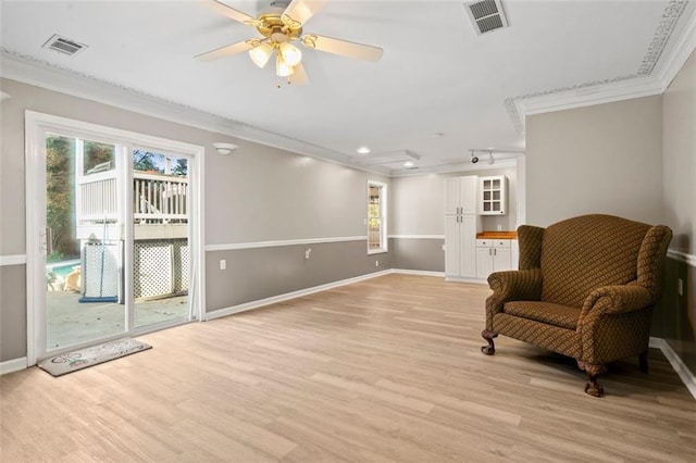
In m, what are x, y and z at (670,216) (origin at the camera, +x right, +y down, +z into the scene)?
(2.73, -0.12, 2.91)

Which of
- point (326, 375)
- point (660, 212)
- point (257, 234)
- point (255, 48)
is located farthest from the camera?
point (257, 234)

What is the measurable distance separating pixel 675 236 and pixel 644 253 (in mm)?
665

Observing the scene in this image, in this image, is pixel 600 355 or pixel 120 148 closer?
pixel 600 355

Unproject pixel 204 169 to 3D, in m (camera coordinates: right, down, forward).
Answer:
(-1.72, -0.75, 4.13)

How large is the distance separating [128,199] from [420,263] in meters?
5.92

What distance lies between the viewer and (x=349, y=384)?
243 centimetres

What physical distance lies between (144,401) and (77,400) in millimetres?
446

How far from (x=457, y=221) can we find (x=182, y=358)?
555 centimetres

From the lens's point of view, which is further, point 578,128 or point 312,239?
point 312,239

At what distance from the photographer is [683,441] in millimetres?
1750

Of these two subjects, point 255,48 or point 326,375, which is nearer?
point 255,48

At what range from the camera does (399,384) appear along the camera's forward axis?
7.96 feet

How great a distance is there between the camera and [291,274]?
17.8 feet

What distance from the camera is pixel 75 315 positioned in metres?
3.48

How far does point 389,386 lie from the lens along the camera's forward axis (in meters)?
2.39

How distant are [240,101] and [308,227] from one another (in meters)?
2.56

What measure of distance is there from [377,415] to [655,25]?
311 cm

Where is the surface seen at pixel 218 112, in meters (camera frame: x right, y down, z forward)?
(-1.50, -1.37, 3.96)

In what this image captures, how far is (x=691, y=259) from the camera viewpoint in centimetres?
239

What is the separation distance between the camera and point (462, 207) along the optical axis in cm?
687

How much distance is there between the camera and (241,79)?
10.2 feet

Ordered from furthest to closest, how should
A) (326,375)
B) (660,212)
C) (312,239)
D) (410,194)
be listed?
(410,194), (312,239), (660,212), (326,375)
